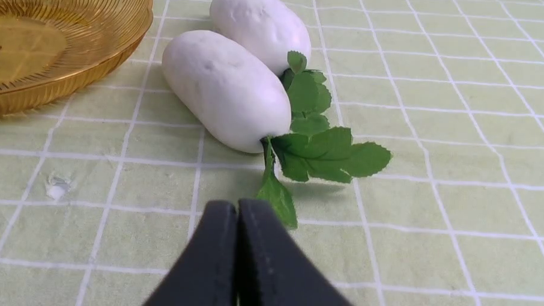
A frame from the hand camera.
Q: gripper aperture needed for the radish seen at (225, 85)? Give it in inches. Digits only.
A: 2.2
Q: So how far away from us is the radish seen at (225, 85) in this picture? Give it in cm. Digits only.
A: 33.1
